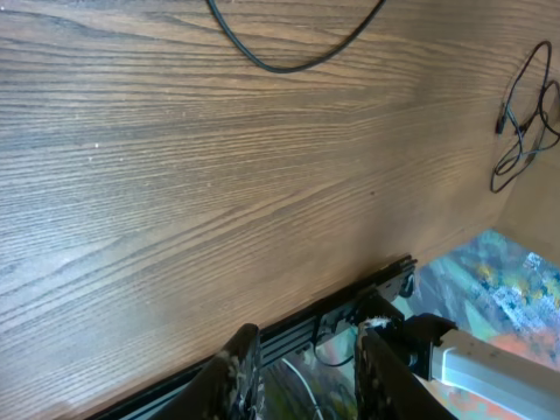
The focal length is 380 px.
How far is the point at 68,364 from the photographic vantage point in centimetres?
34.7

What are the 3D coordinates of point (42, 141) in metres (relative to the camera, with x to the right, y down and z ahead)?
(-0.148, -0.043, 0.250)

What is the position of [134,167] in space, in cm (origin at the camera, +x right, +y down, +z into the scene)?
(-10.8, -3.2, 29.5)

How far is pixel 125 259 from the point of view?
0.329 metres

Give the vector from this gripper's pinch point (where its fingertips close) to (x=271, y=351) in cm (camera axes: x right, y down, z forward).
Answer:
(-1.8, 15.8, 42.0)

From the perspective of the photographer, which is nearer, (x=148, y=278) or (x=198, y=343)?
(x=148, y=278)

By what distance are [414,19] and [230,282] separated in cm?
34.8

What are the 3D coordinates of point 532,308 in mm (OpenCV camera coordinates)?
(660, 258, 932)

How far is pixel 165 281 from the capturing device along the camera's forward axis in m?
0.366

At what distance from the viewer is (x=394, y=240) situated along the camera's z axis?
24.52 inches

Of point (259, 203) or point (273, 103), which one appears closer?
point (273, 103)

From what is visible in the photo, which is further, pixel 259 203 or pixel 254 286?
pixel 254 286

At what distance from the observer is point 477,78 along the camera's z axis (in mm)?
533

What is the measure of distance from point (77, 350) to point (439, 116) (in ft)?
1.662

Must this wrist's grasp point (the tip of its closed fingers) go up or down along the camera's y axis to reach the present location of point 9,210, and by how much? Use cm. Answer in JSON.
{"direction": "up", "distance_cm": 3.3}

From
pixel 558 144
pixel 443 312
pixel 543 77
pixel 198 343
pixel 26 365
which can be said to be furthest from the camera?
pixel 443 312

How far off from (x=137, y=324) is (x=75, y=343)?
0.052 m

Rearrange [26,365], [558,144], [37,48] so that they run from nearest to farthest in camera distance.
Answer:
[37,48], [26,365], [558,144]

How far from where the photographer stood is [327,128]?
15.59 inches

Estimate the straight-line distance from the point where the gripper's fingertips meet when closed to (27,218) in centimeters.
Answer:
24.9

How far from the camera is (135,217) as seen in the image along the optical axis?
1.037 feet

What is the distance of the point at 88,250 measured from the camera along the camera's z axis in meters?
0.304

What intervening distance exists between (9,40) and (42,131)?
53 mm

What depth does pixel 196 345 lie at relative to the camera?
44.2 cm

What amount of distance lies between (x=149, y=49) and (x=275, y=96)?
0.114 metres

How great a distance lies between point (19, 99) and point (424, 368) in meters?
0.497

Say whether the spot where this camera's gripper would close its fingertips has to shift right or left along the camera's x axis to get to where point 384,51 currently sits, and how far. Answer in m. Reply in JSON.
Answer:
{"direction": "right", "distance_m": 0.103}
